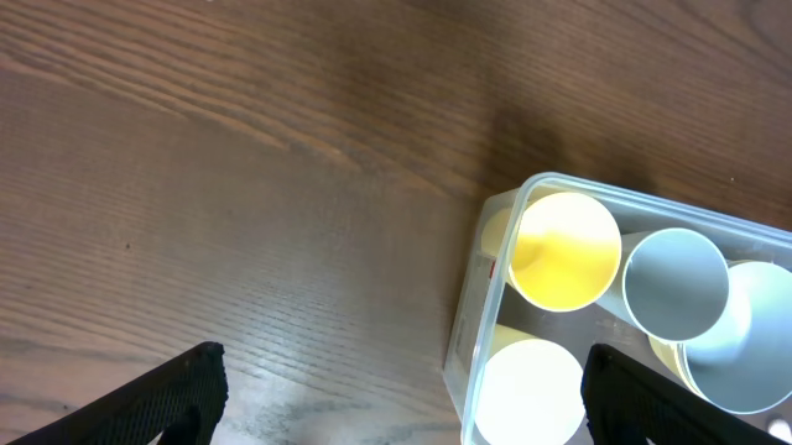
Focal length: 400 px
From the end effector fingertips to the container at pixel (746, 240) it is 29.8 centimetres.
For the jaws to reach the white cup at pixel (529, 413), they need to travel 8.2 centimetres right, 14.7 centimetres down and 10.3 centimetres forward.
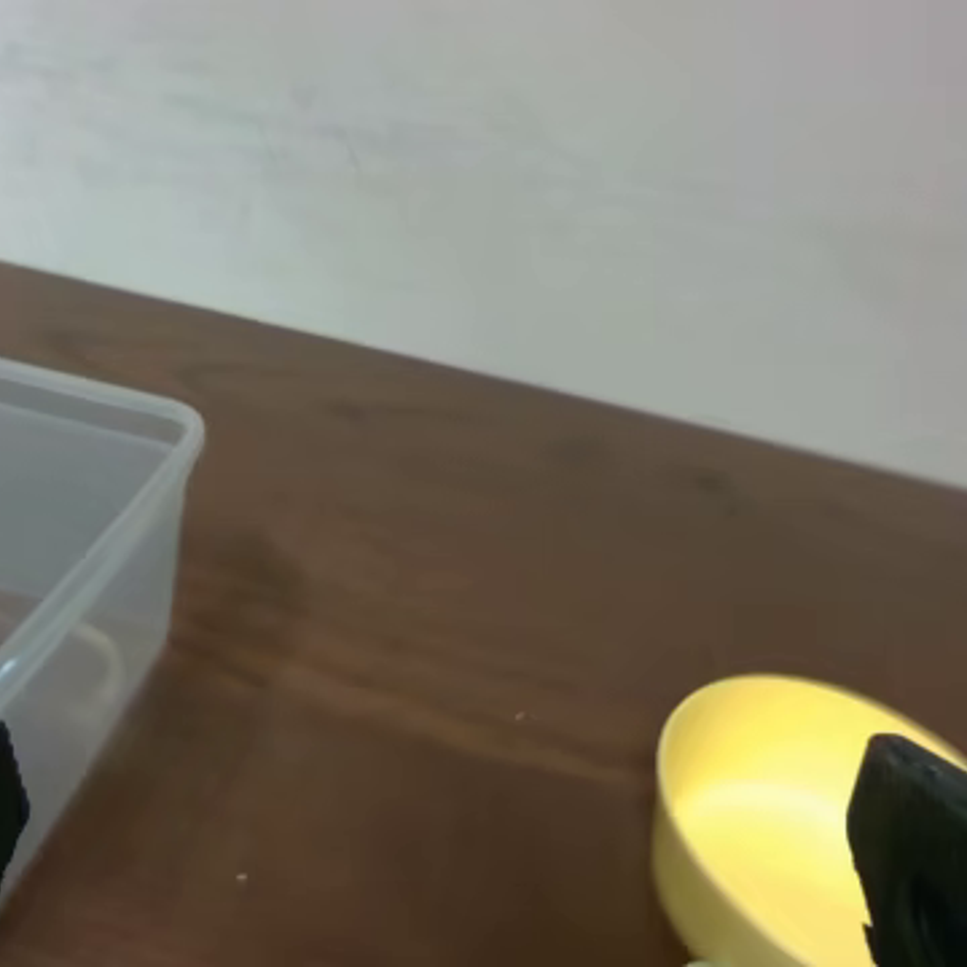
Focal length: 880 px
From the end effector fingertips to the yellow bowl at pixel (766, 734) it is 26.1 centimetres.
